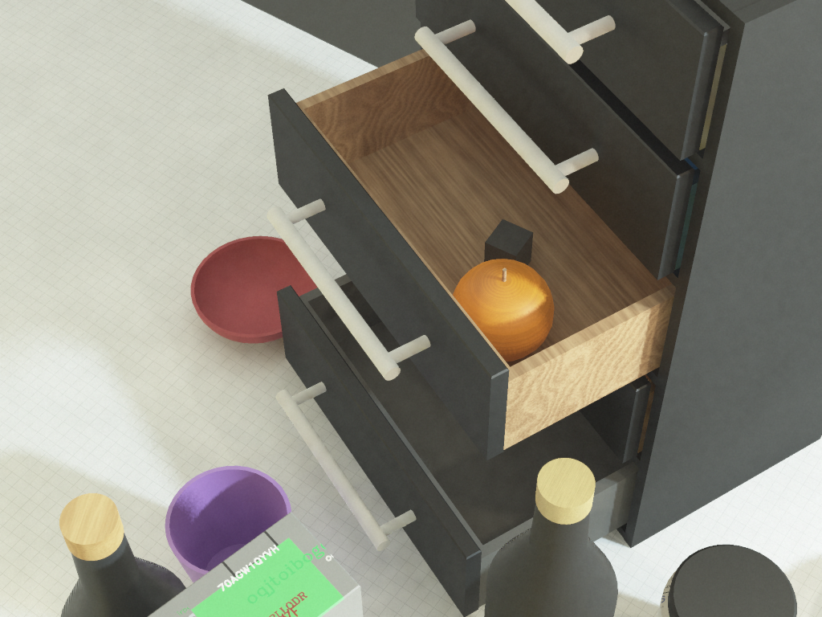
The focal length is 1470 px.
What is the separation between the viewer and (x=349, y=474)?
43.91 inches

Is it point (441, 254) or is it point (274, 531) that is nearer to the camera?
point (274, 531)

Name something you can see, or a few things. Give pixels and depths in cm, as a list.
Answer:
- bowl [246,288]: 122.2 cm

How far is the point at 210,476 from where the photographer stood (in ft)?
3.342

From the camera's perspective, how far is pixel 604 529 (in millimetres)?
1063

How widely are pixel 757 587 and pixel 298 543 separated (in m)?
0.327

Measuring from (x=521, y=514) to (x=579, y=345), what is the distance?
268mm

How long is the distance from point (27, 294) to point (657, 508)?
549 mm

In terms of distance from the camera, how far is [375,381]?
3.785 ft

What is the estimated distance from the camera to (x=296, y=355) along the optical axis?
3.721ft

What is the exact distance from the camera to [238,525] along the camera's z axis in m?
1.060

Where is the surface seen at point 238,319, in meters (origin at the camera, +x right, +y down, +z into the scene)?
(-0.141, 0.009, 1.202)

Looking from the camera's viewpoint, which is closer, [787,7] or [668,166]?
[787,7]

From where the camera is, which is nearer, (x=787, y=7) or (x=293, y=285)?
(x=787, y=7)

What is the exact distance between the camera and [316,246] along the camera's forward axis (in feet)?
4.116

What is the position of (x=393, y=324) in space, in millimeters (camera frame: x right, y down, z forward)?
(-11, 10, 926)

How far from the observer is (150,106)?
53.58 inches

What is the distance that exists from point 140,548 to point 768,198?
1.747ft
